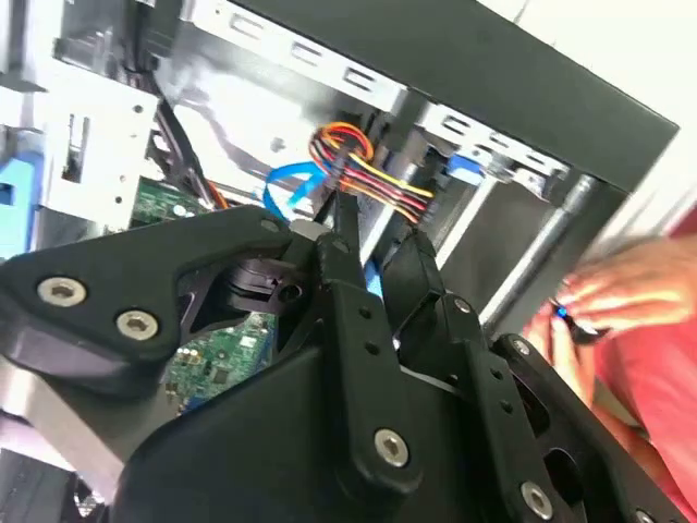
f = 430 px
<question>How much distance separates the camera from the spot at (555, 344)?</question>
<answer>Roughly 18.2 in.</answer>
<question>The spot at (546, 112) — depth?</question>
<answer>The camera is 7.2 in from the spot at (546, 112).</answer>
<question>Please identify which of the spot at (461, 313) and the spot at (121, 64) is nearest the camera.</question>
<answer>Pretty sure it's the spot at (461, 313).</answer>
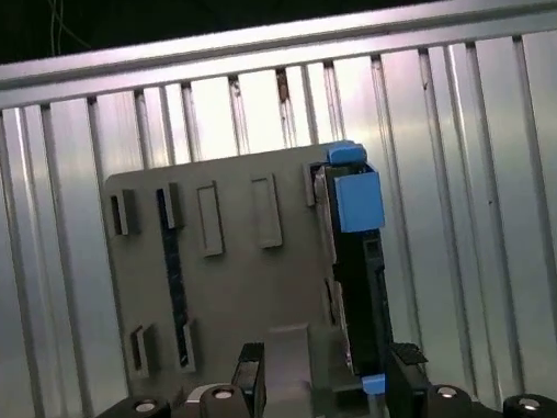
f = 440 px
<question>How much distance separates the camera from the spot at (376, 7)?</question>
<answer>Roughly 45.4 in.</answer>
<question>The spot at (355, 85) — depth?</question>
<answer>The camera is 14.0 in from the spot at (355, 85).</answer>
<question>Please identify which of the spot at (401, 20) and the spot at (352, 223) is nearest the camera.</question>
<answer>Pretty sure it's the spot at (352, 223).</answer>
